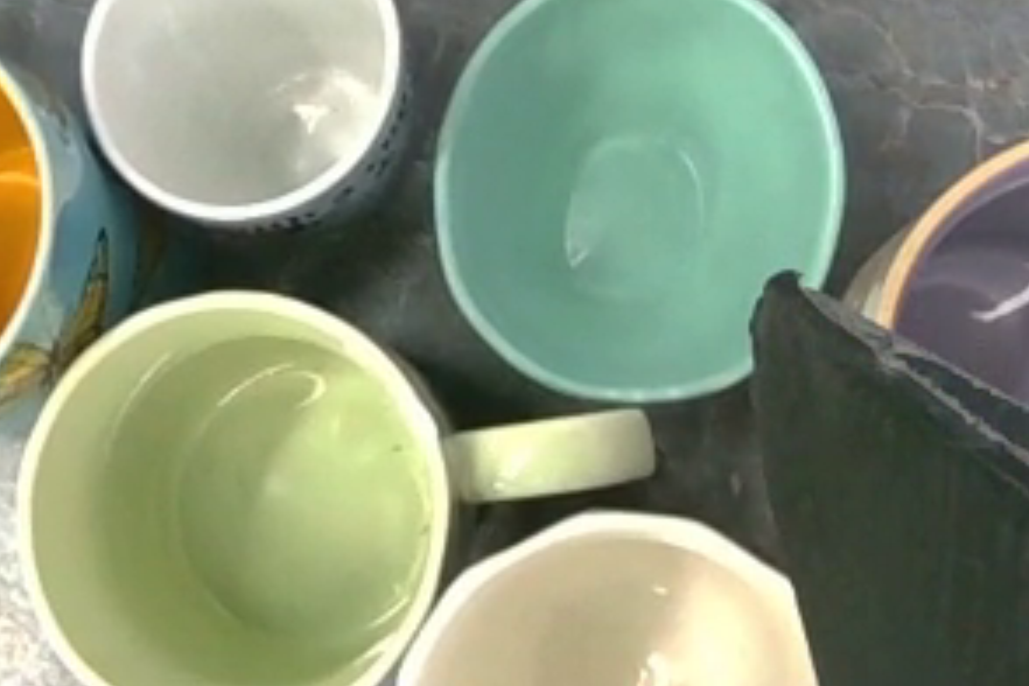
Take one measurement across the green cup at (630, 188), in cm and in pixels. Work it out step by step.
True span: about 9.0 cm
Opposite edges: (449, 286), (825, 84)
Span in pixels = sqrt((825 - 449)^2 + (286 - 84)^2) = 427 px
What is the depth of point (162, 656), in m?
0.321
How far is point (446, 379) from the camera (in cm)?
38.2
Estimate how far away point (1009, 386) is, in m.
0.354
